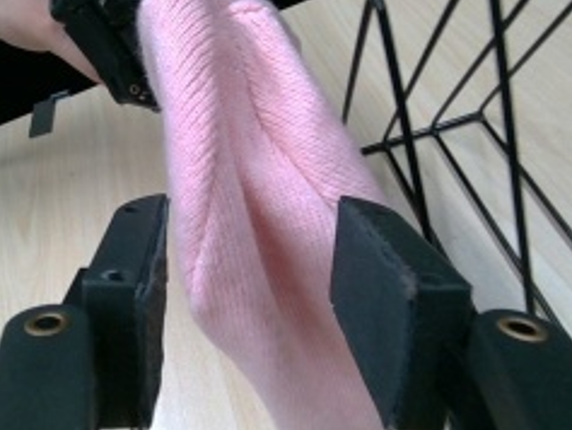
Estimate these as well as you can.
Okay, the spot at pixel (129,235) versus the spot at pixel (310,187): which one's closer to the camera? Answer: The spot at pixel (129,235).
Depth difference? the spot at pixel (401,30) vs. the spot at pixel (100,47). Answer: 0.156 m.
What is the depth value of the spot at pixel (257,42)? Answer: 0.148 m.
What is the Euclidean distance between the spot at pixel (399,344) and the spot at pixel (32,126)? Answer: 0.442 m.
